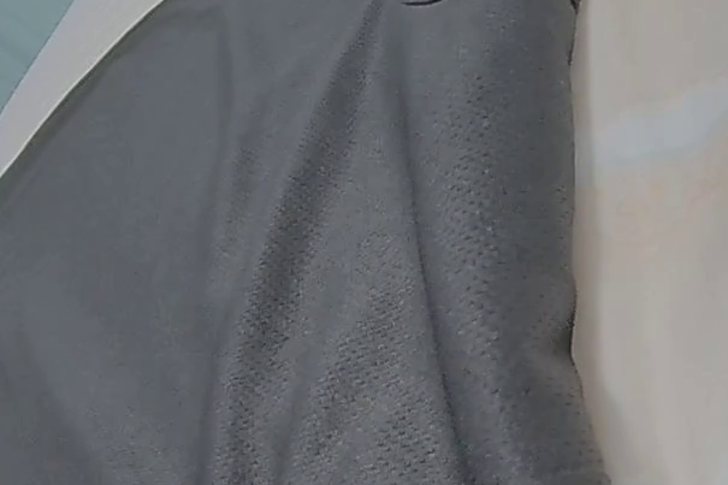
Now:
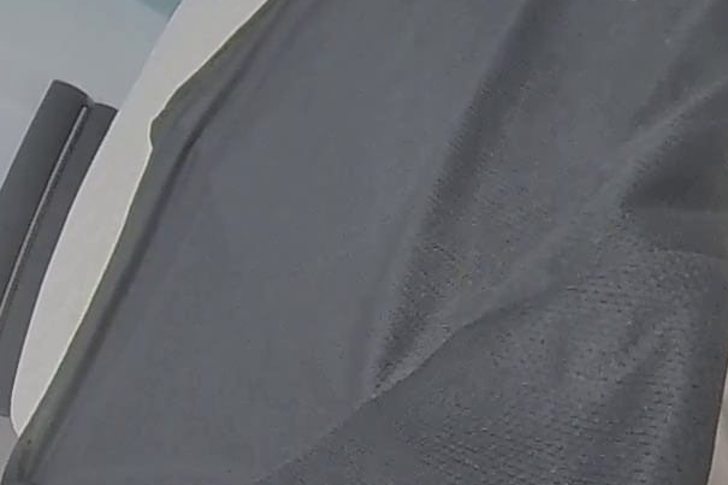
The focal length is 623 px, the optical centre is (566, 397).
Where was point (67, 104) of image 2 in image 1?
out of view
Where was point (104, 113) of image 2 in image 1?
out of view
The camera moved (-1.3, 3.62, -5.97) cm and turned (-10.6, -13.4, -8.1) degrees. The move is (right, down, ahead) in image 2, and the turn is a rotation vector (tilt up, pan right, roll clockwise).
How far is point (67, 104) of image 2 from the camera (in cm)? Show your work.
Same point in image 1: out of view, so can't triangulate
Estimated depth ≈ 180.4 cm
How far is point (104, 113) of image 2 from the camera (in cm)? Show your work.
Same point in image 1: out of view, so can't triangulate
Estimated depth ≈ 190.8 cm
